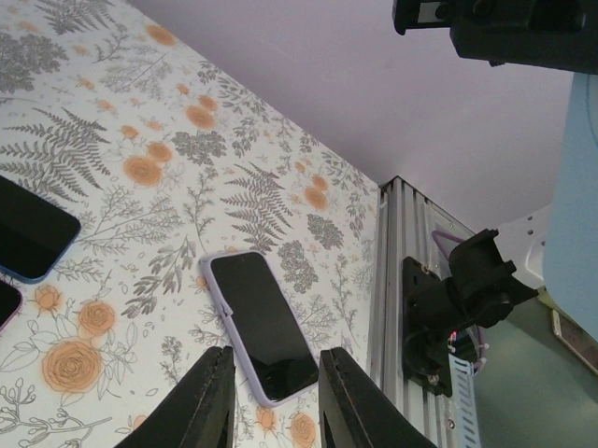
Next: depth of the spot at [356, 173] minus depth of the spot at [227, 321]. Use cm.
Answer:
33.4 cm.
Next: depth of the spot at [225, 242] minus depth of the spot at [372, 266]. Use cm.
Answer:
-13.5 cm.
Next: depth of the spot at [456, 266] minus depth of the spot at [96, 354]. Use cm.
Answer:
20.1 cm.
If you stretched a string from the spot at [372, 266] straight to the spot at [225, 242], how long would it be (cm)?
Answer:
22.9 cm.
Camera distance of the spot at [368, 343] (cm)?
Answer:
47.7 cm.
